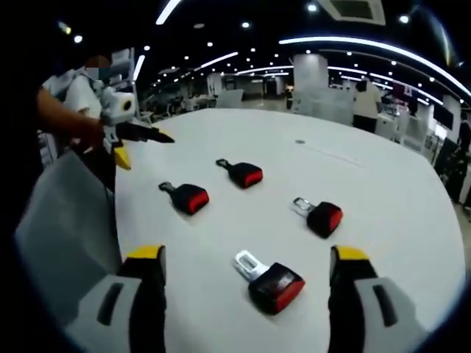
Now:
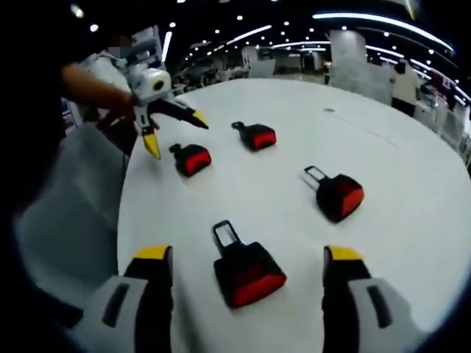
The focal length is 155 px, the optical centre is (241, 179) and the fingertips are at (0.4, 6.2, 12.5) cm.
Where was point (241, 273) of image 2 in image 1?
[274, 287]
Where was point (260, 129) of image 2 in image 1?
[247, 168]
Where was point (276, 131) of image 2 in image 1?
[262, 169]
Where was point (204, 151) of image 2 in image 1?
[203, 191]
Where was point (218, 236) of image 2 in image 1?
[241, 264]
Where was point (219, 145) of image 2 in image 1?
[210, 183]
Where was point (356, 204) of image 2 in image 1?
[337, 222]
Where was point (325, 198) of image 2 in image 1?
[315, 222]
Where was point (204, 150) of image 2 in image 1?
[202, 190]
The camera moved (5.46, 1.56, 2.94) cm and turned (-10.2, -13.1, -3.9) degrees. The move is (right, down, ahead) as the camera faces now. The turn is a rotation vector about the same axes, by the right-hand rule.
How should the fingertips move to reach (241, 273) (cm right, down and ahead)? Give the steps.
Same point in image 1: (274, 287)
Lens distortion: too large to triangulate
Depth: about 10.1 cm
Right of the camera: about 0.0 cm
Down from the camera: about 7.0 cm
Offset = (right, down, depth) - fingertips = (0.0, 7.0, 10.1) - (0.4, 6.2, 12.5) = (-0.4, 0.8, -2.4) cm
Between the fingers? yes
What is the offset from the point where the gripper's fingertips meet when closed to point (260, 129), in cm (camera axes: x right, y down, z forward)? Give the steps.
Same point in image 1: (247, 168)
Lens distortion: small
With the camera's turn undone = (247, 168) rotated by (10.2, 13.1, 3.9) degrees = (286, 140)
Shift in x = 286 - 260 = 26 px
Pixels from centre = 286 - 241 = 45 px
Depth = (focal length * move right - pixels from centre * move ahead) / shift = (155 * 5.46 - 45 * 2.94) / 26 = (846.3 - 132.3) / 26 = 714 / 26 = 27.5 cm
Right of the camera: about 3.5 cm
Down from the camera: about -9.4 cm
Offset = (right, down, depth) - fingertips = (3.5, -9.4, 27.5) - (0.4, 6.2, 12.5) = (3.1, -15.6, 15.0) cm
Between the fingers? no
